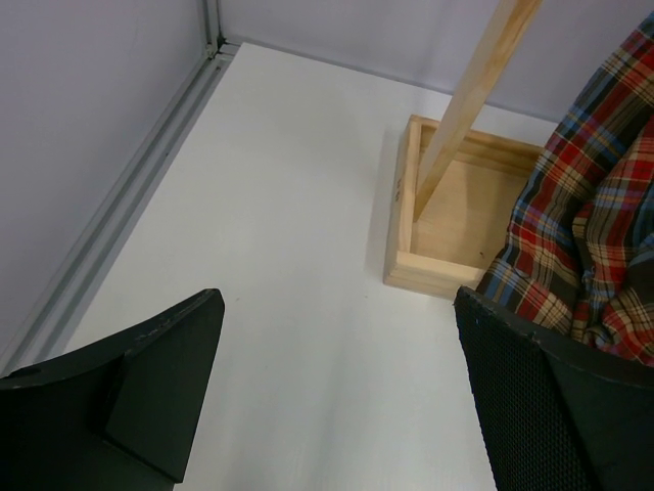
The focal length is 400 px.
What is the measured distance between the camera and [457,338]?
42.7cm

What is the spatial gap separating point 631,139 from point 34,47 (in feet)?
1.946

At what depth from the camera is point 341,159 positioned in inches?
21.41

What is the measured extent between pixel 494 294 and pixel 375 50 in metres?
0.467

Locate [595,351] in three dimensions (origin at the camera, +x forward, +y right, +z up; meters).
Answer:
(0.088, 0.058, -0.023)

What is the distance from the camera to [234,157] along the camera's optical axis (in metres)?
0.519

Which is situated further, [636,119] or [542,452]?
[636,119]

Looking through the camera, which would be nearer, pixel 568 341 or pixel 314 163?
pixel 568 341

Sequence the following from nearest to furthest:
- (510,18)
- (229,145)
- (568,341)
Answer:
(568,341), (510,18), (229,145)

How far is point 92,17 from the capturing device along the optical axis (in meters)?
0.397

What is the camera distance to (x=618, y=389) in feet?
0.201

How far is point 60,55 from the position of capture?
1.215 feet

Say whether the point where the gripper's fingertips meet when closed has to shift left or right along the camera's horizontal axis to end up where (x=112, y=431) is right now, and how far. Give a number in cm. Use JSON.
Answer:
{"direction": "left", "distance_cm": 4.5}

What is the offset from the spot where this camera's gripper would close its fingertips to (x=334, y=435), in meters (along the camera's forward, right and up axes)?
(0.209, 0.001, -0.151)

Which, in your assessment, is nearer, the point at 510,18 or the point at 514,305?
the point at 510,18

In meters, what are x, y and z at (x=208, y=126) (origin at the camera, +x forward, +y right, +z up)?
(0.542, -0.168, 0.163)

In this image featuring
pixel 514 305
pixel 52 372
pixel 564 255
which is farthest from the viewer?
pixel 564 255

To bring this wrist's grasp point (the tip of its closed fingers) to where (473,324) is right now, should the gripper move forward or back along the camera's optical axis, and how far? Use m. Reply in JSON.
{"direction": "back", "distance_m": 0.021}

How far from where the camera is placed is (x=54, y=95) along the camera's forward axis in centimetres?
37.4

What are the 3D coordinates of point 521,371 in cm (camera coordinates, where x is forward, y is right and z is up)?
(9.4, 4.5, -3.0)

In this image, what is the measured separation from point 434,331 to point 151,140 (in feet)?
1.456

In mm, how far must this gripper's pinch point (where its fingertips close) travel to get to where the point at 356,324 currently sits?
277

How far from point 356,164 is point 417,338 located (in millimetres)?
248

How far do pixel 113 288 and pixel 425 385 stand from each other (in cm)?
32.7

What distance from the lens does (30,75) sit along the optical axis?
34.2 cm

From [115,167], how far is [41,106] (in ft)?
0.468

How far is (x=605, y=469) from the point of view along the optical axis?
0.218 feet
